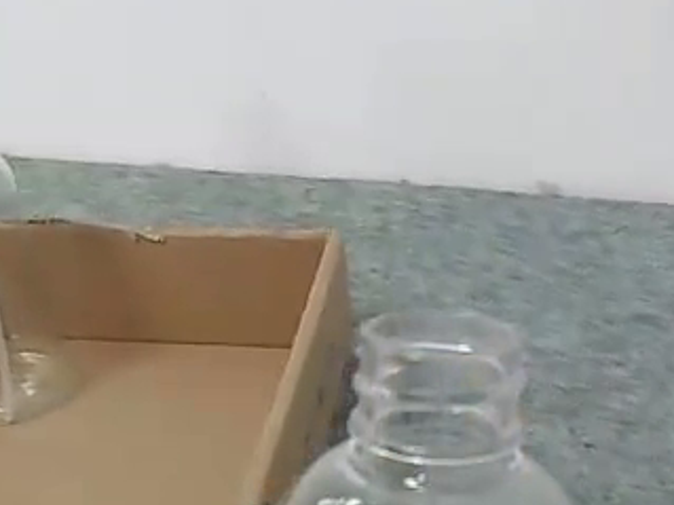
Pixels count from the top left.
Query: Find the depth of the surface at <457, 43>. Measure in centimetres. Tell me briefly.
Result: About 43.6 cm from the camera.
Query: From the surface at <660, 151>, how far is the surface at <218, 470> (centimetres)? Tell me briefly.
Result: Approximately 25.6 cm.
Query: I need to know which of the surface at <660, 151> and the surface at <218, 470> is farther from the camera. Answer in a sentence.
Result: The surface at <660, 151> is the farther one.
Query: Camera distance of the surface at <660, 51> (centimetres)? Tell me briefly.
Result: 41.4 cm or so.
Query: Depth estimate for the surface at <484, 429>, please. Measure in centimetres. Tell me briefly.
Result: About 11.4 cm from the camera.
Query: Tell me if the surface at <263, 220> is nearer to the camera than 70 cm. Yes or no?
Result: Yes.
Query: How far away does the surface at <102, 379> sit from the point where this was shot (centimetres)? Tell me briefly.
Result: Close to 35.3 cm.
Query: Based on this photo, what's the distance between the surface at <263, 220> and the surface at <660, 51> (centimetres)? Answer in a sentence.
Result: They're about 19.3 cm apart.
